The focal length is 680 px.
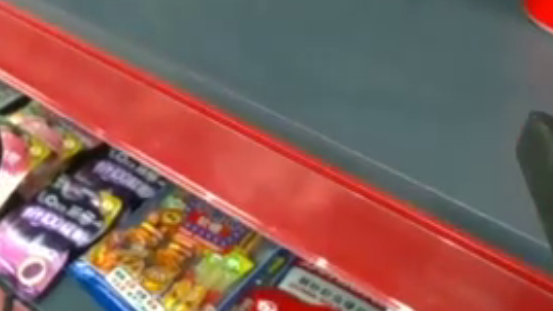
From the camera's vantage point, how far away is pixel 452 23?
36.3 cm

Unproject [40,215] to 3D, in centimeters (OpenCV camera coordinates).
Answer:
(-27.6, 7.1, 77.5)

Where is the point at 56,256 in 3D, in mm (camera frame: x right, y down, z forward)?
(-243, 113, 733)

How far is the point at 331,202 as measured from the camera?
0.275 m

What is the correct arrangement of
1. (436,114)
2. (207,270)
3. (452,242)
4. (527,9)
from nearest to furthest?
1. (452,242)
2. (436,114)
3. (527,9)
4. (207,270)

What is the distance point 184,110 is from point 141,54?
4.0 cm

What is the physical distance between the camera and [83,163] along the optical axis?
2.780ft

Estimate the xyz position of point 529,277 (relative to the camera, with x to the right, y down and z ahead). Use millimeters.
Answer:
(86, 42, 244)

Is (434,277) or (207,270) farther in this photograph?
(207,270)

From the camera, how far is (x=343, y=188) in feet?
0.888

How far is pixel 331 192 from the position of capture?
274 millimetres

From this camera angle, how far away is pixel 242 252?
0.726m

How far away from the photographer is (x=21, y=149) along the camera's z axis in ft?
2.684

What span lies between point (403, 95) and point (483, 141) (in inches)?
1.63

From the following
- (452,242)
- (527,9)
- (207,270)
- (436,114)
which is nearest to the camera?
(452,242)

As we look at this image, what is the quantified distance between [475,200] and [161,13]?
0.185m

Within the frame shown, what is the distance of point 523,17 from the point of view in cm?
36.9

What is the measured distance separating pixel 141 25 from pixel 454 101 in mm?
156

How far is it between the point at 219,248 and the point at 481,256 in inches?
19.68

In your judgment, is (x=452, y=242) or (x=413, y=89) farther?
(x=413, y=89)

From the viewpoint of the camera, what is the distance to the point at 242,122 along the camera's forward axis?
0.292m

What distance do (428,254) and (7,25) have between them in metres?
0.249
